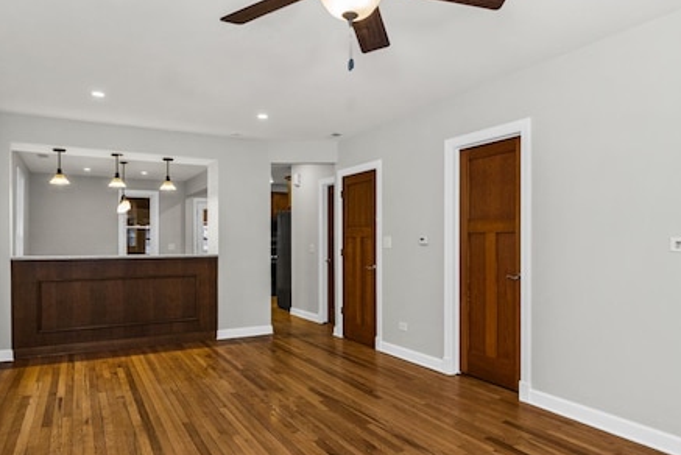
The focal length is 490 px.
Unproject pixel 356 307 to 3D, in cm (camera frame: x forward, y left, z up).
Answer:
(599, -20, -99)

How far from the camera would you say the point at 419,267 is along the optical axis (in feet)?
16.0

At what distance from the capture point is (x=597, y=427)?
10.4 ft

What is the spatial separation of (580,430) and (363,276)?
3.09 metres

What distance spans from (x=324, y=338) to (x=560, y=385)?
10.6 ft

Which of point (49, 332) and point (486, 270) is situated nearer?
point (486, 270)

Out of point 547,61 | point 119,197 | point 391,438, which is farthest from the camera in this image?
point 119,197

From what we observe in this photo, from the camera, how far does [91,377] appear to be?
14.8ft

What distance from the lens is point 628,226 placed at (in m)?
3.07

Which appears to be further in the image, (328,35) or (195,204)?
(195,204)

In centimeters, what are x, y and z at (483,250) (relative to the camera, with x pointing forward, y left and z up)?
(425, -126, -20)

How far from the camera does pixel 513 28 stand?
10.0ft

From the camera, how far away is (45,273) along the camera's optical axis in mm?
5384

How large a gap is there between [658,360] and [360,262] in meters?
3.47

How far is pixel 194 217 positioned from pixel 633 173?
28.8 feet

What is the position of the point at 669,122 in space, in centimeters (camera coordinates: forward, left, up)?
(287, -196, 62)

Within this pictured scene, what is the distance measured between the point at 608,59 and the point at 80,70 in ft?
12.7

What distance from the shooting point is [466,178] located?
442 cm

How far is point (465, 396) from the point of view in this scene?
3.84 meters

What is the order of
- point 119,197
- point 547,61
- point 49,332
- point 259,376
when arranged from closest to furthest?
1. point 547,61
2. point 259,376
3. point 49,332
4. point 119,197

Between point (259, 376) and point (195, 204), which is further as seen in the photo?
point (195, 204)

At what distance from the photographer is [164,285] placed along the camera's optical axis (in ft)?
19.6

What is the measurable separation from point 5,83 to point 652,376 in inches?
210
